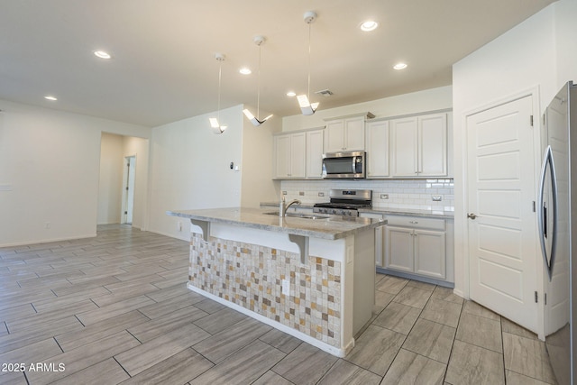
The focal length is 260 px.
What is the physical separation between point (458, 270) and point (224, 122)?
4486 millimetres

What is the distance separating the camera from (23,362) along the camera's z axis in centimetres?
172

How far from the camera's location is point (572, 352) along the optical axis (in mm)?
1310

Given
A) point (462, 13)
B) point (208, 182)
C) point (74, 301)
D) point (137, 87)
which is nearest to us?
point (462, 13)

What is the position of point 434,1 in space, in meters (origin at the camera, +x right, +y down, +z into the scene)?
(1.18, -1.54, 2.08)

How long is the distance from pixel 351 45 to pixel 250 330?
295 cm

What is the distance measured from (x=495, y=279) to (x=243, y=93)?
406 centimetres

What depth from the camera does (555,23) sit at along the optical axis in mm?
2076

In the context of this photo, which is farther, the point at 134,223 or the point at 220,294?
the point at 134,223

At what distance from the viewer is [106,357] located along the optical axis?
1792mm

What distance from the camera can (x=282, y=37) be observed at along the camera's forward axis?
2.62 m

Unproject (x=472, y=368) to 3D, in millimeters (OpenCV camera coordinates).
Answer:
(1246, 1188, 1738)

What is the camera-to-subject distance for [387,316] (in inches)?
96.0

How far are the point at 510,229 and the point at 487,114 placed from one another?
1.17 metres

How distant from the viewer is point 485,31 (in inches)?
96.7

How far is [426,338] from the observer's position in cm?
208

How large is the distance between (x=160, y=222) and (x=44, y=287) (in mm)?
3470

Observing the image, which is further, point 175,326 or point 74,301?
point 74,301

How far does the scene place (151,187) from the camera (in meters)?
6.80

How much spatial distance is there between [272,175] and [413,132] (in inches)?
107

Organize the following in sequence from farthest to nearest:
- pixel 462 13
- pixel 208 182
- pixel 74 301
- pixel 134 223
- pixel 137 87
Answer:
pixel 134 223 > pixel 208 182 > pixel 137 87 > pixel 74 301 > pixel 462 13

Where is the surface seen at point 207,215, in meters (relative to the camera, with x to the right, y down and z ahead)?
(-0.80, 0.22, 2.55)

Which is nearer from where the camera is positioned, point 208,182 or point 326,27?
point 326,27
